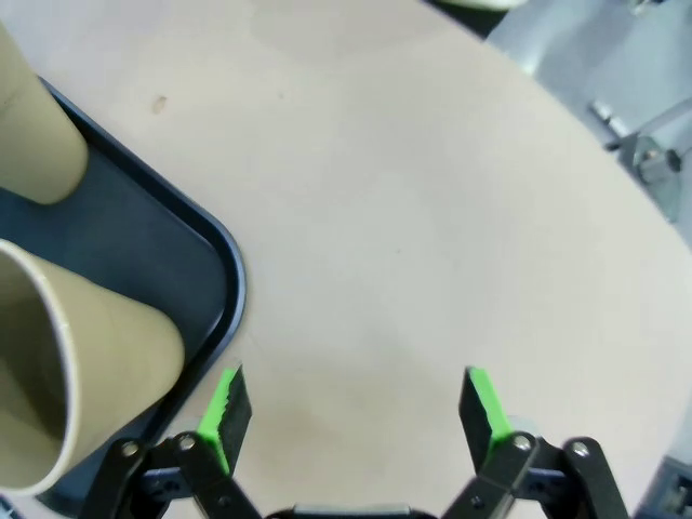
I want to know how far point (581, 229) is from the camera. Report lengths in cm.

29.7

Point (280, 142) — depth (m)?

0.269

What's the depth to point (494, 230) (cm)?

28.3

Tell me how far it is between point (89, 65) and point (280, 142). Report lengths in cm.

20.1

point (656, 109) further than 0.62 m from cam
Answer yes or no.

yes

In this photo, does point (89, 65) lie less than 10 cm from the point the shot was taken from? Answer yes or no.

no

